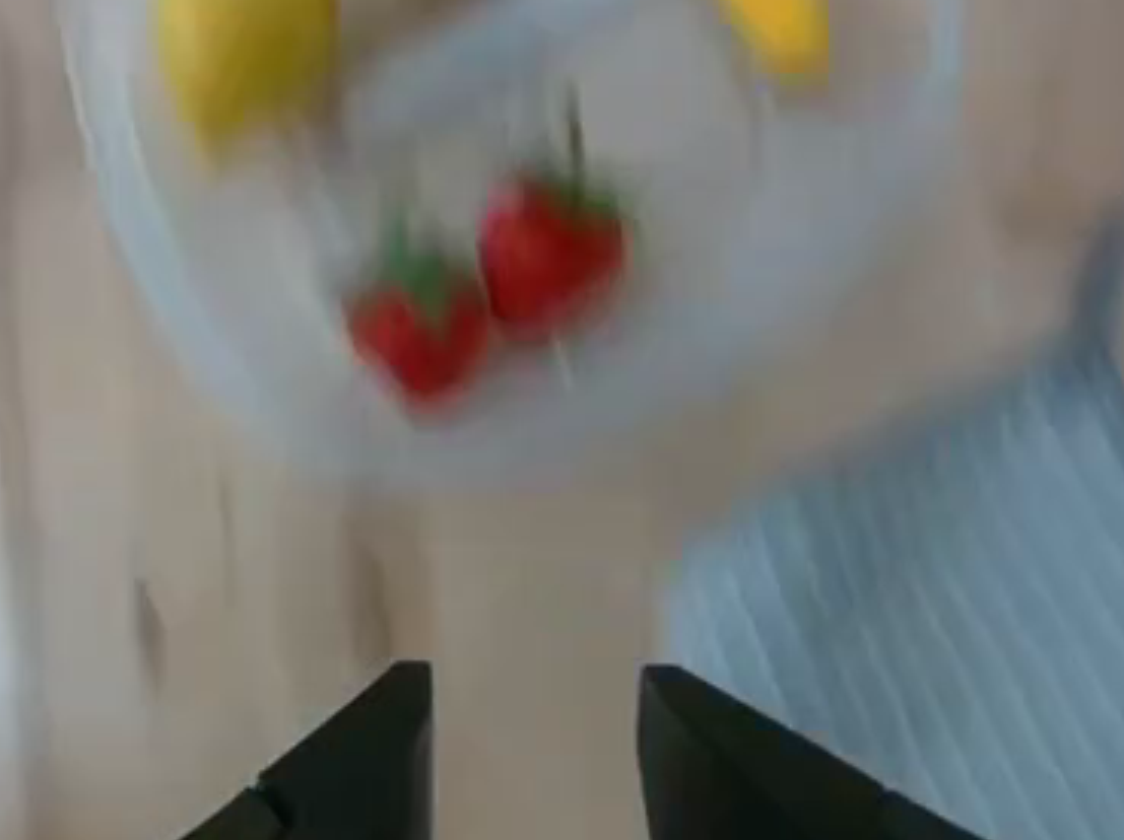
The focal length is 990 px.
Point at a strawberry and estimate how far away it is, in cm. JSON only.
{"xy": [415, 315], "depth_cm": 24.5}
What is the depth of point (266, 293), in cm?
27.2
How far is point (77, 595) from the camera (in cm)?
30.3
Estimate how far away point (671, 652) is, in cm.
23.7
